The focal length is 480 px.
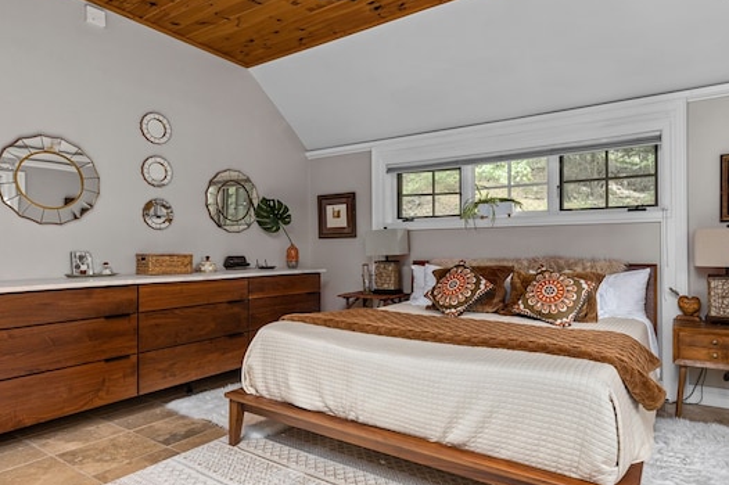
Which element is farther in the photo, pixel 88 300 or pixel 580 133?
pixel 580 133

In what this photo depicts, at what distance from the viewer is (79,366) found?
3.01 meters

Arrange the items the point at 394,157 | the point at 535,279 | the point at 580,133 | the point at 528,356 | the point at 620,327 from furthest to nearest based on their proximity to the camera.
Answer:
the point at 394,157 > the point at 580,133 > the point at 535,279 > the point at 620,327 > the point at 528,356

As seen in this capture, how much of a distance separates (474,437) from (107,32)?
12.3 feet

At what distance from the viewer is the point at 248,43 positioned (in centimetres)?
420

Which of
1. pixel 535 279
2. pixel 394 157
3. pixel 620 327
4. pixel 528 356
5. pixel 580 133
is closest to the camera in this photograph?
pixel 528 356

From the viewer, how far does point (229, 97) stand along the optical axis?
15.0ft

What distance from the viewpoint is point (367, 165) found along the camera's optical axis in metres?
4.94

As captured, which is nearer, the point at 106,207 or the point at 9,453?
the point at 9,453

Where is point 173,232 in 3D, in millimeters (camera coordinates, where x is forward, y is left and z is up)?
(4111, 1577, 83)

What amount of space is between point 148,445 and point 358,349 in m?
1.40

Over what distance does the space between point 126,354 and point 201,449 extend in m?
0.98

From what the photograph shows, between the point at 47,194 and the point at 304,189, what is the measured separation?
97.7 inches

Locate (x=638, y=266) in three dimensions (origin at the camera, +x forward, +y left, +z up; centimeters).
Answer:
(342, -199, -18)

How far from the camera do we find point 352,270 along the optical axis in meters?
5.04

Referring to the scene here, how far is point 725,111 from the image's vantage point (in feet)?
10.4

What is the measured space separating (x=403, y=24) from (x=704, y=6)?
6.27ft

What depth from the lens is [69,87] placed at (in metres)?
3.49

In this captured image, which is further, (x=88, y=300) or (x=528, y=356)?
(x=88, y=300)

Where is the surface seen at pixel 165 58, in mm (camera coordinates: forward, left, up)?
(4062, 1609, 1490)

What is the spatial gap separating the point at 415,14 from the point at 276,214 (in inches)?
86.5

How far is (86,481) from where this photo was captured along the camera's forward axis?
2.34m

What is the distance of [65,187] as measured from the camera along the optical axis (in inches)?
135
